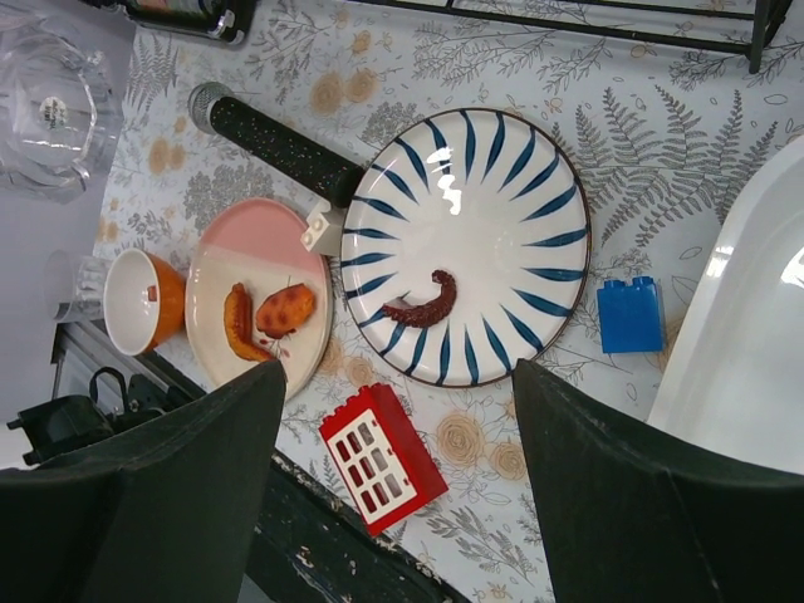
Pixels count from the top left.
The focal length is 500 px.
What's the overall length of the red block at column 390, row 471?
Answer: around 0.096 m
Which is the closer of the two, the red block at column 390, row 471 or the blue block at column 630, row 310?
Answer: the blue block
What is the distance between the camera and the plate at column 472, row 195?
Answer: around 0.363 m
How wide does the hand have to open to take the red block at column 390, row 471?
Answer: around 0.069 m
